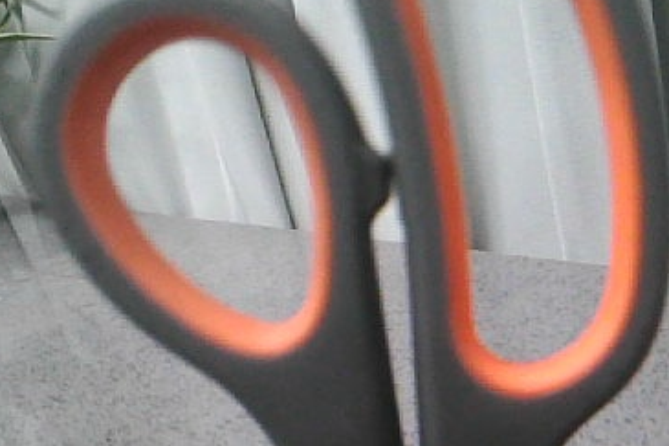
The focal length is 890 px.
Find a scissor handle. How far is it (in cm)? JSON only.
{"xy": [499, 417], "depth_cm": 10.2}
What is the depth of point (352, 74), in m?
0.595
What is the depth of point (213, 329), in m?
0.100
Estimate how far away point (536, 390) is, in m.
0.102
